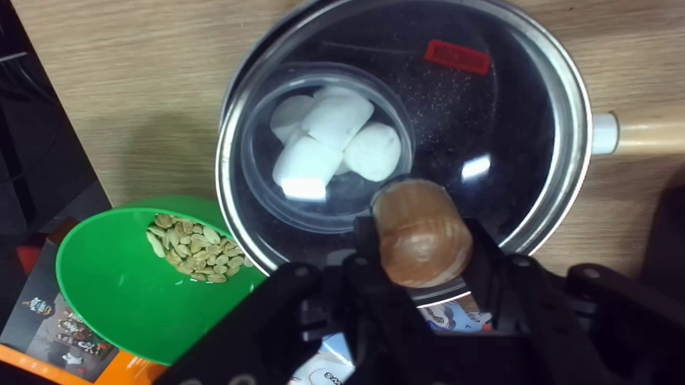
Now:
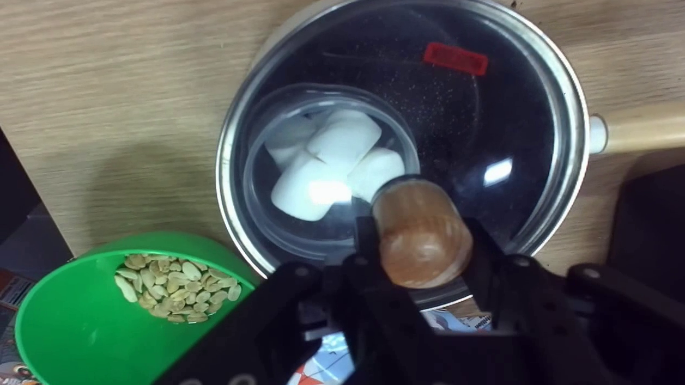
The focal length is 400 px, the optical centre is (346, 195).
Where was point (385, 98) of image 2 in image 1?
[379, 82]
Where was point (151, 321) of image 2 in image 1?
[177, 277]
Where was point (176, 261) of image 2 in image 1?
[198, 224]
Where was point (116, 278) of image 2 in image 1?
[147, 234]
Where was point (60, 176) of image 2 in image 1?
[102, 138]
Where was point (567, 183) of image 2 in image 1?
[569, 181]
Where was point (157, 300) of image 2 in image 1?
[182, 258]
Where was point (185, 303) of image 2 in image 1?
[205, 264]
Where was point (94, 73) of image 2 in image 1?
[130, 46]
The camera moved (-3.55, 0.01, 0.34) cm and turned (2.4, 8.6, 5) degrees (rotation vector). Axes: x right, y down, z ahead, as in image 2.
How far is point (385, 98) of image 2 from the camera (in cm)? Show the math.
Match in image 1: (379, 82)
Lens distortion: small
With the camera's turn undone = (379, 82) rotated by (-2.4, -8.6, -5) degrees = (310, 100)
Parallax in x = 310 - 385 = -75 px
Pixels from centre = 310 - 346 = -36 px
Depth = (focal length · move right - pixels from centre · move ahead) / parallax = (400 · (-3.55) - (-36) · 0.34) / (-75) = (-1420 - (-12.24)) / (-75) = -1407.76 / (-75) = 18.8 cm
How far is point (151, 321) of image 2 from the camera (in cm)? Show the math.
Match in image 1: (177, 277)
Lens distortion: small
With the camera's turn undone = (177, 277) rotated by (-2.4, -8.6, -5) degrees = (108, 320)
Parallax in x = 108 - 151 = -43 px
Pixels from centre = 108 - 346 = -238 px
Depth = (focal length · move right - pixels from centre · move ahead) / parallax = (400 · (-3.55) - (-238) · 0.34) / (-43) = (-1420 - (-80.92)) / (-43) = -1339.08 / (-43) = 31.1 cm
